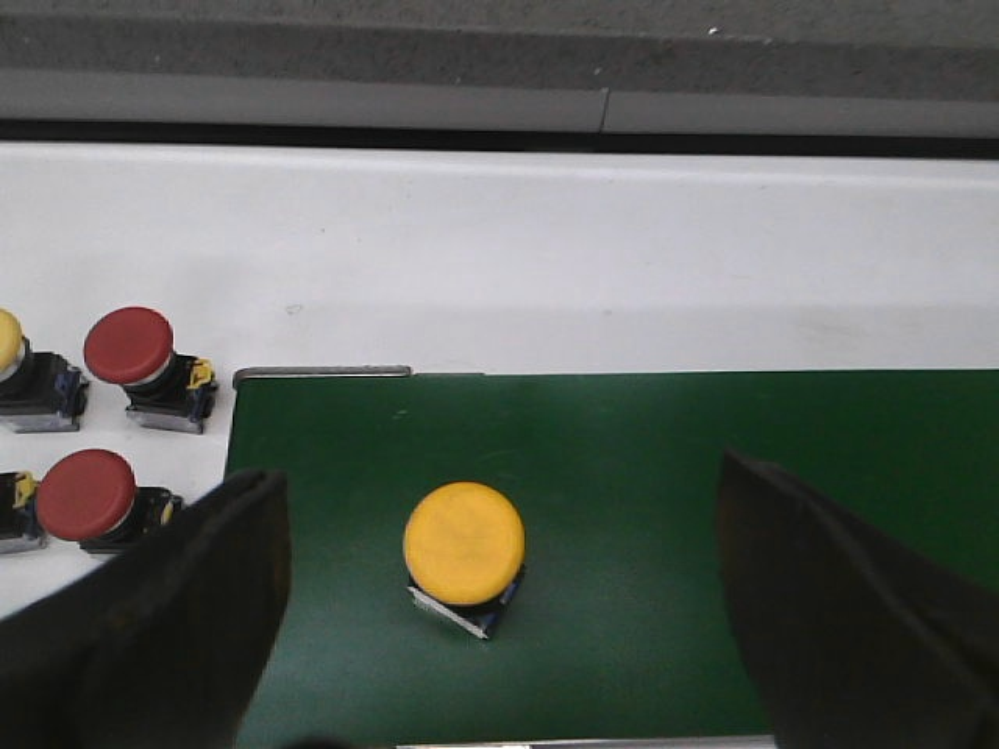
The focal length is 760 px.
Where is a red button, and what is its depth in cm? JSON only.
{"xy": [88, 490], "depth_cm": 30.9}
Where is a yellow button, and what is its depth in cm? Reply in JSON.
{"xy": [462, 542], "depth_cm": 24.8}
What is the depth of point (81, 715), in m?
0.064
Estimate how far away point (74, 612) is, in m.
0.071
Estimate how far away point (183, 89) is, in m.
0.452
